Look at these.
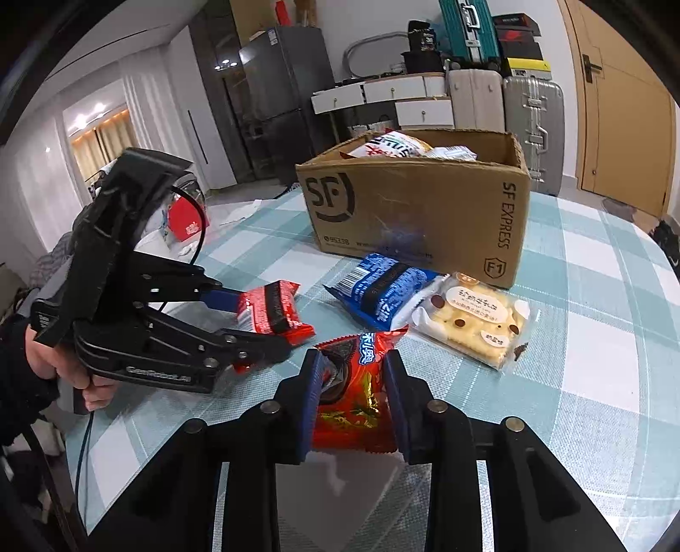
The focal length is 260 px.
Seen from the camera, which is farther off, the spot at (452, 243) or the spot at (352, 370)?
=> spot at (452, 243)
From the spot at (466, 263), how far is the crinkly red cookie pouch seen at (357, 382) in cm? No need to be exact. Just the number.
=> 16
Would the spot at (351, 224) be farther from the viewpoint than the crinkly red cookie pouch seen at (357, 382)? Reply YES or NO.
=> YES
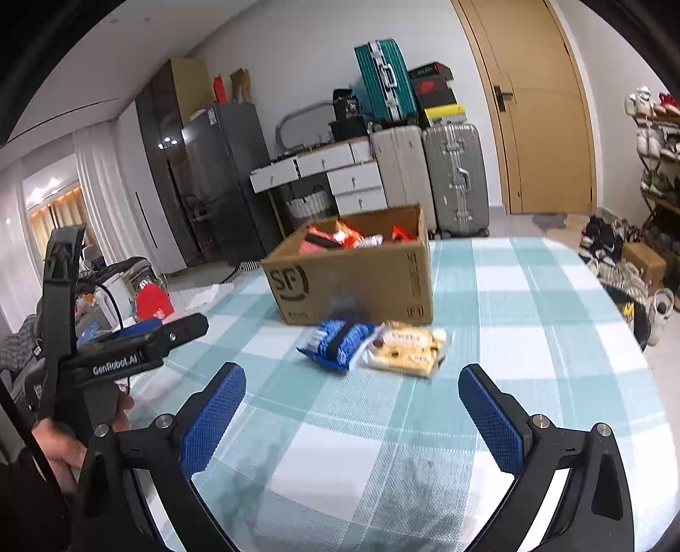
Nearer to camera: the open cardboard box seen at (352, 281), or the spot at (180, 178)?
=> open cardboard box seen at (352, 281)
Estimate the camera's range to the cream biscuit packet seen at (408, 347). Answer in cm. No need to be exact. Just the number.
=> 26
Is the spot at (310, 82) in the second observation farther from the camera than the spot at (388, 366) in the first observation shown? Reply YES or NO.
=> YES
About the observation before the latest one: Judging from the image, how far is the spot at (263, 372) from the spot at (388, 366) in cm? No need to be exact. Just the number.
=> 13
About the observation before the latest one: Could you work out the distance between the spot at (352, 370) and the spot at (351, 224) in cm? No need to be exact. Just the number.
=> 18
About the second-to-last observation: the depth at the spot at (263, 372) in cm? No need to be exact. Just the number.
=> 19
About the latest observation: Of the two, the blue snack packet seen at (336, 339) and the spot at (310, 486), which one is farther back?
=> blue snack packet seen at (336, 339)
